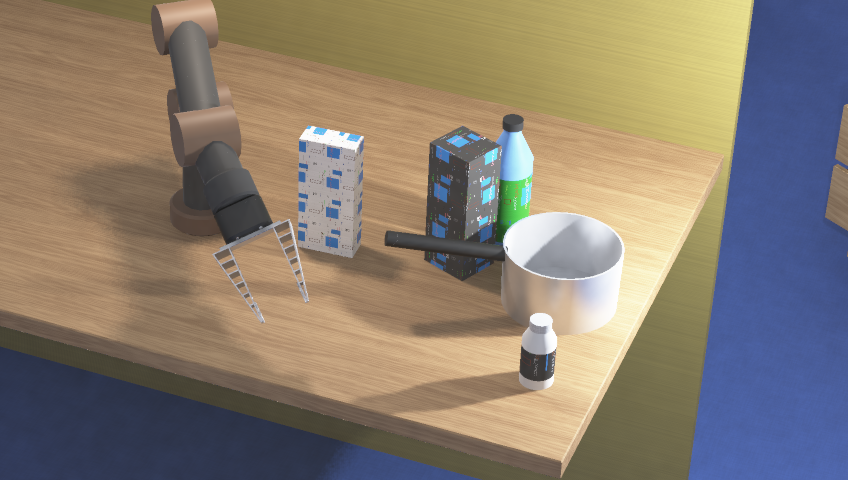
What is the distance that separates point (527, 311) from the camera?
121.30 inches

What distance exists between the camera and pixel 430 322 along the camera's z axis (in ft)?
10.161

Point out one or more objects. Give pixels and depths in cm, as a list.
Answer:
- bottle [538,353]: 294.4 cm

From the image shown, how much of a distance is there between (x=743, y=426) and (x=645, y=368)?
1.645 ft

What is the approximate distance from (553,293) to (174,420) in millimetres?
1307

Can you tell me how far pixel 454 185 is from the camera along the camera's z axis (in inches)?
122.49

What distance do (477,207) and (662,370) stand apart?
30.05 inches

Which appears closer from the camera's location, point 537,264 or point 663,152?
point 537,264

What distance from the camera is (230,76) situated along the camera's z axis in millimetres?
3647

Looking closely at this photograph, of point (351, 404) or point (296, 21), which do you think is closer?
point (351, 404)

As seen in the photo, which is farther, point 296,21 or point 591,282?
point 296,21

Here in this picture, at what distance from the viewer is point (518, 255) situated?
10.424ft

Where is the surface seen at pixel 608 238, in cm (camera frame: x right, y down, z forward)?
(26.2, -0.2, 314.9)

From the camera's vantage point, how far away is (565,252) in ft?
10.506

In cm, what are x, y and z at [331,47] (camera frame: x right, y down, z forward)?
(-15.3, -31.9, 367.1)

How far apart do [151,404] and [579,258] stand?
126.5 centimetres

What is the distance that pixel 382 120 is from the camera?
3.549 metres

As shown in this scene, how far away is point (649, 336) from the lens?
3739mm
